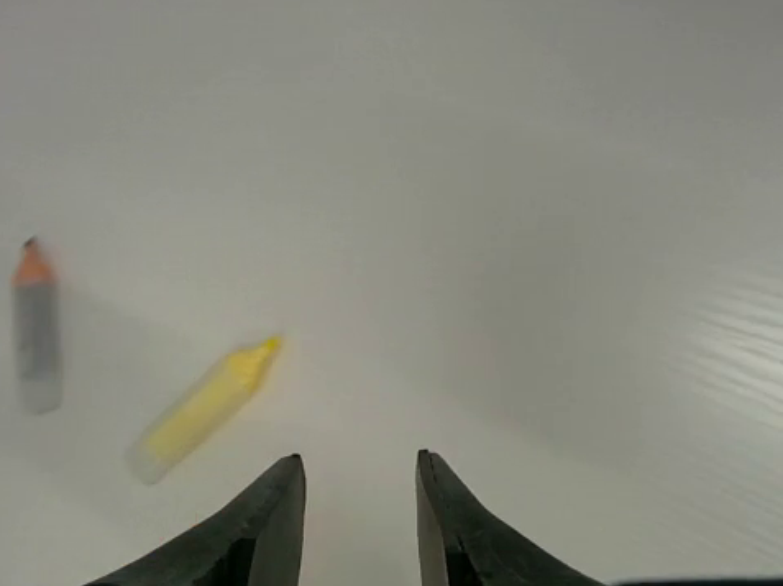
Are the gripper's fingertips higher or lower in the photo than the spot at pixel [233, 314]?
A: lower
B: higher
A
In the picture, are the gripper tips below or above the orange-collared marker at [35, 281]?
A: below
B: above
A
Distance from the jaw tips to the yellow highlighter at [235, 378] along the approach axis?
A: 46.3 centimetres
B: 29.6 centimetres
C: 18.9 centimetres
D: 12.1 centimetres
D
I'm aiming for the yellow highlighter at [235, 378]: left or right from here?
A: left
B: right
A
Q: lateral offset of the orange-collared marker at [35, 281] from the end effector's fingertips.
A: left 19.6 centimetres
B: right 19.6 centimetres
A
